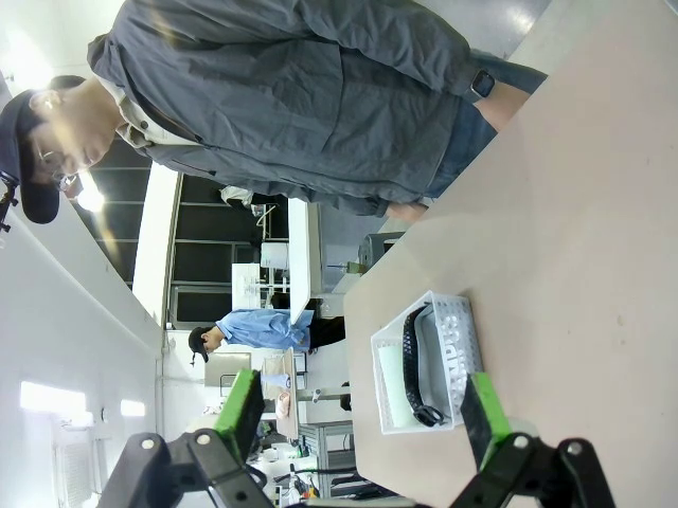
distance from camera to the basket at (445, 303) in centimetres?
=> The basket at (445, 303) appears at a camera distance of 55.8cm.
What's the distance from my viewpoint to point (122, 253) in centimetres?
=> Point (122, 253) is at a depth of 470.1cm.
how far away is point (531, 446) from the camera in this shot
In centimetres, please.
=> The distance from the camera to point (531, 446) is 8.8cm.
Point (185, 54) — depth in centimetres?
=> The depth of point (185, 54) is 46.1cm.
Depth of point (586, 212) from the viewer in centimetres?
=> The depth of point (586, 212) is 36.2cm.
